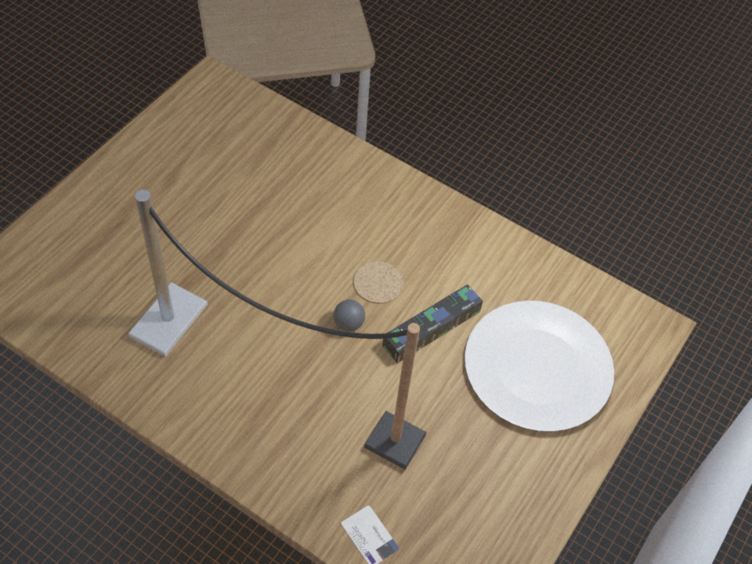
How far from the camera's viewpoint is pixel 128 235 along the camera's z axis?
1.893 meters

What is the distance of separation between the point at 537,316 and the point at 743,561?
1.045 meters

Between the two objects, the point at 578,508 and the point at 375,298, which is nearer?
the point at 578,508

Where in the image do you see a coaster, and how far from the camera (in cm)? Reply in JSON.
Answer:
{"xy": [378, 282], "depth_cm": 186.0}

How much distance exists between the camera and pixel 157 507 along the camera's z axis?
2.433 m

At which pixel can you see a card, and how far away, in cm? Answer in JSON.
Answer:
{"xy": [370, 536], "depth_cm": 159.0}

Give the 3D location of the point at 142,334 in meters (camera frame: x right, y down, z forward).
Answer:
(-0.403, 0.091, 1.756)

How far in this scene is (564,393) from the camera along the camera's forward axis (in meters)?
1.750

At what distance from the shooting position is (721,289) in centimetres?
289.2

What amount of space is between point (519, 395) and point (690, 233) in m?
1.471

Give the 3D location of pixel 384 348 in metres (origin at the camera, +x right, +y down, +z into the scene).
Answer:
(0.014, 0.116, 1.785)

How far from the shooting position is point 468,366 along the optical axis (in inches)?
69.22

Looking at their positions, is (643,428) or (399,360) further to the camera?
(643,428)

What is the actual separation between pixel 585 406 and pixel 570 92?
180.6 centimetres

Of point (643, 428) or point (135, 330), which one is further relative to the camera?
point (643, 428)

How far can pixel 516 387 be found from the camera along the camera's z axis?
1752 millimetres

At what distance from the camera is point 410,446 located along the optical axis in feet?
5.462

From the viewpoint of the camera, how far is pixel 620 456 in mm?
2578

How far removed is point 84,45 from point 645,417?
2.103m
